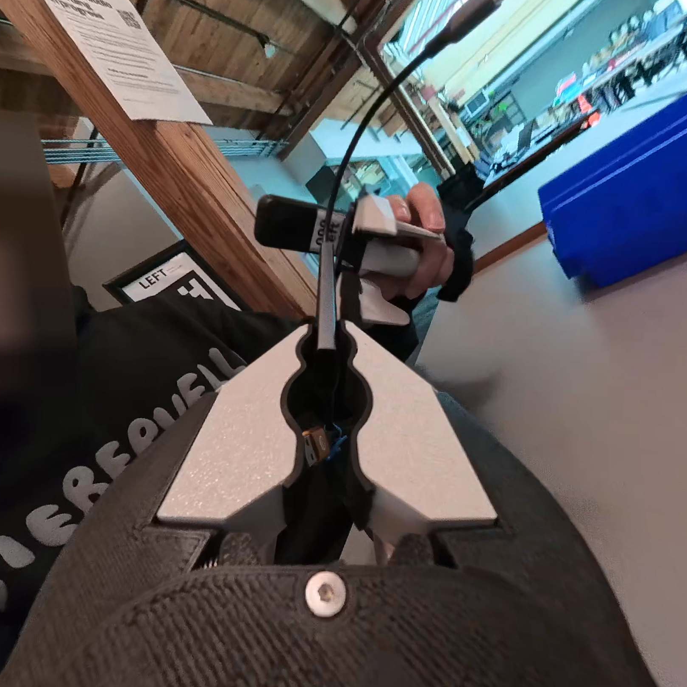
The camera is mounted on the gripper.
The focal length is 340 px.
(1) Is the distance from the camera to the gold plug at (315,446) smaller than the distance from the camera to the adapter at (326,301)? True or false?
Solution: false
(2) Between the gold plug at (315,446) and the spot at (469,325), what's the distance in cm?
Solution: 30.3
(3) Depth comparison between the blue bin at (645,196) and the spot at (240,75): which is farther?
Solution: spot at (240,75)
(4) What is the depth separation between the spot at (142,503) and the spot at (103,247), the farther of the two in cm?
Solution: 335.7
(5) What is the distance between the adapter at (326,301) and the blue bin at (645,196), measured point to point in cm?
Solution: 35.0
